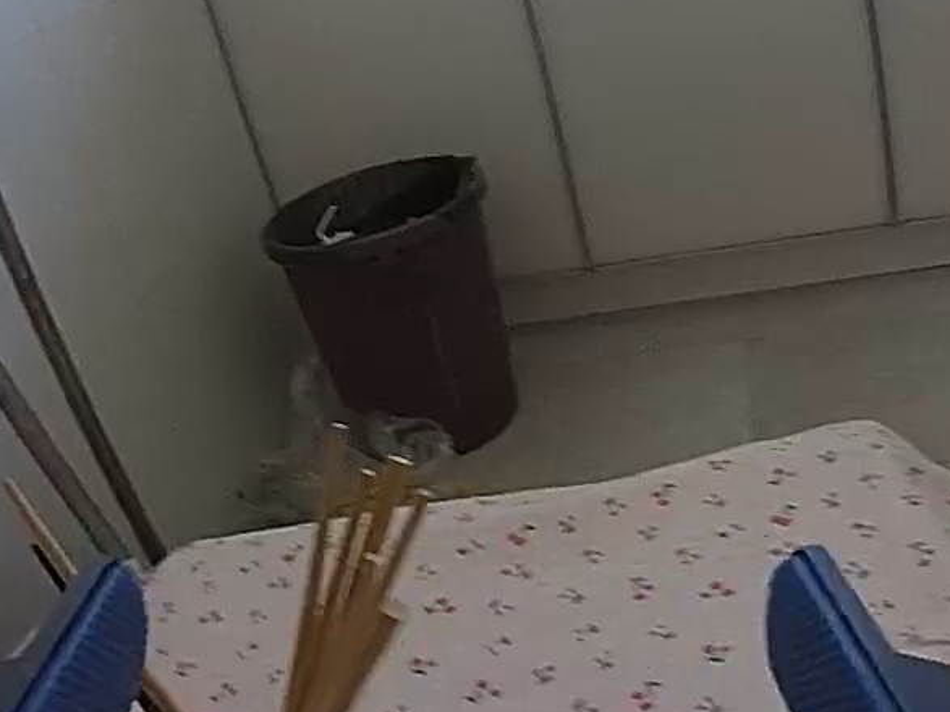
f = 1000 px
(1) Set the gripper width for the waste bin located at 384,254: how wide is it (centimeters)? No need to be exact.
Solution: 21 cm
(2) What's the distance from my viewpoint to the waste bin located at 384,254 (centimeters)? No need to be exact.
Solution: 102 cm
